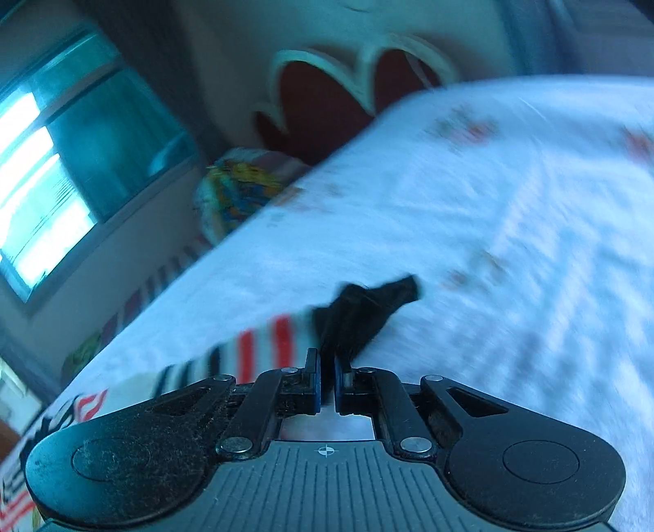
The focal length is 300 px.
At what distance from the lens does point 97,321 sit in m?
1.470

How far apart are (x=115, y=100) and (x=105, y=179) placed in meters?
0.510

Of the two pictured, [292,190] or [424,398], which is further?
[292,190]

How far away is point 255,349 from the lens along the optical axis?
0.732 feet

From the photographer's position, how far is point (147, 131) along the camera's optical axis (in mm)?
1464

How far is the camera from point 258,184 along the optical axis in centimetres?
116.2

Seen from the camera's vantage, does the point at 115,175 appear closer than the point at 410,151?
No

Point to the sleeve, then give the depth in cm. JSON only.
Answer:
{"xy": [261, 348], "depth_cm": 22.1}

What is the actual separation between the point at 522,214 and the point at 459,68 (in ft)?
2.305

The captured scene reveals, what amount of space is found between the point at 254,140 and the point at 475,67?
1.442m

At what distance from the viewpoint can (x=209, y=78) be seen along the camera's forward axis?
4.726 ft

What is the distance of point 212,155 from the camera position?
160.1cm

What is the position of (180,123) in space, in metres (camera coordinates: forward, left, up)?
(1.434, 0.850, 0.909)

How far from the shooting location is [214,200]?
123.3 cm

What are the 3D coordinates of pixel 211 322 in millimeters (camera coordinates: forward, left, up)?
(301, 121, -44)

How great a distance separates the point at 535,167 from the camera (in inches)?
8.15

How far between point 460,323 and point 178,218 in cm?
182.1

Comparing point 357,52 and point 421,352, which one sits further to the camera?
point 357,52
